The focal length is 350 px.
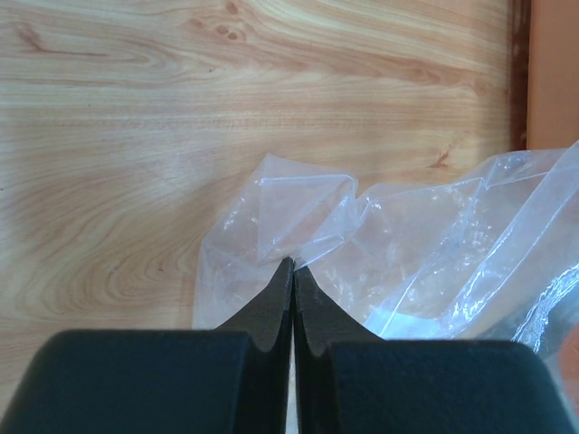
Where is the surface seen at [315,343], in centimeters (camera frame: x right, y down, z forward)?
(0.4, 2.4, 6.9)

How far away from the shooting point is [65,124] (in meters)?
0.126

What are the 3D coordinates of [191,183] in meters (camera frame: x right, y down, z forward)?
(-0.047, -0.016, 0.159)

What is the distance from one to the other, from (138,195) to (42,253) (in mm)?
40

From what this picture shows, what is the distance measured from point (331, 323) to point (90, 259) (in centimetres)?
10.8

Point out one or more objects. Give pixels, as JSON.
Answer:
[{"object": "zip-top bag", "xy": [407, 262]}]

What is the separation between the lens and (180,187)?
157 millimetres

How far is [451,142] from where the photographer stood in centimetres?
28.0

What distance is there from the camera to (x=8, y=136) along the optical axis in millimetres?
118

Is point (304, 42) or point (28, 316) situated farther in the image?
point (304, 42)

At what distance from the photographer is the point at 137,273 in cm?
15.3

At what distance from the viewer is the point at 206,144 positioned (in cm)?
16.0

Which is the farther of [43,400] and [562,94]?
[562,94]

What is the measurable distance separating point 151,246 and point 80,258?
0.090 ft

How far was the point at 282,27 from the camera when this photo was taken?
170mm

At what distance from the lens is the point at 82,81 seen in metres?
0.127

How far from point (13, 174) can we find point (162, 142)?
0.172 feet

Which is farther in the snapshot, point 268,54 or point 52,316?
point 268,54
